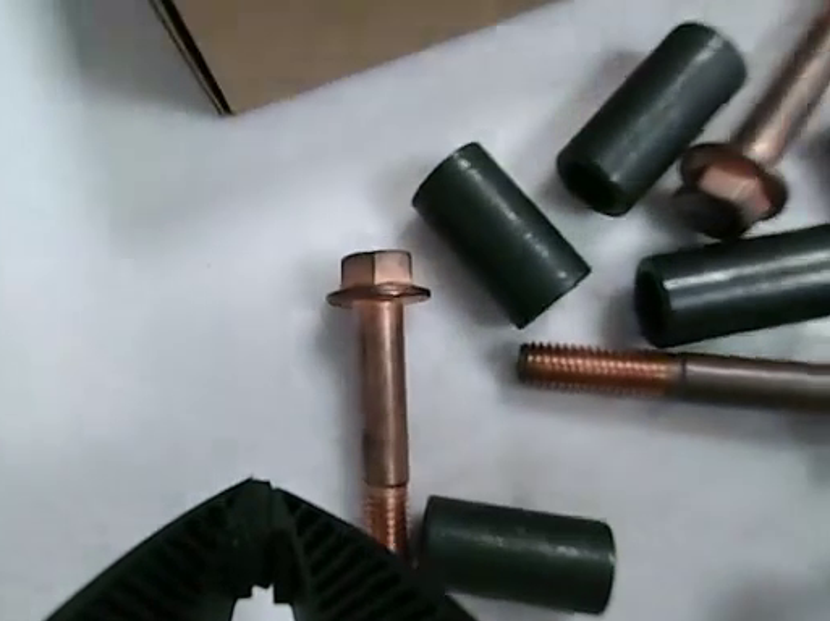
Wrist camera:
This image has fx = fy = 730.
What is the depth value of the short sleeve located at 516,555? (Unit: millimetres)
Roughly 140 millimetres.
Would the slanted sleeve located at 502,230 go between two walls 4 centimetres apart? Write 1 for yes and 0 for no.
1
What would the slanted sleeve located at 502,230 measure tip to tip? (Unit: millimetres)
It's 35 millimetres long.
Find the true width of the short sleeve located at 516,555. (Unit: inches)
It measures about 0.7 inches.
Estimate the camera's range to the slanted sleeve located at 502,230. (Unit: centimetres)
I'd estimate 14.3 centimetres.
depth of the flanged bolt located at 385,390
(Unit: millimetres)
It's roughly 150 millimetres from the lens.
